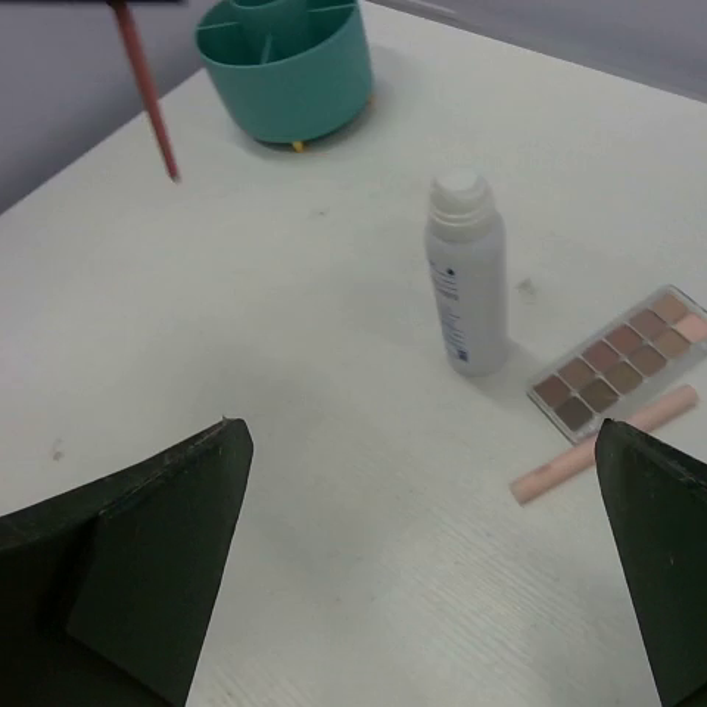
- To grasp the white bottle at x=464, y=236, what opening width is needed? Roughly is fine.
- Approximately 0.04 m.
- Depth of the brown palette at x=625, y=364 from the viewer? Roughly is fine.
- The depth is 0.38 m.
- Any idea how wide the brown palette at x=625, y=364 is? Roughly is fine.
- Just about 0.06 m.
- Now determine: the white bottle at x=464, y=236 or the pink pencil at x=678, y=401, which is farther from the camera?
- I'd go with the pink pencil.
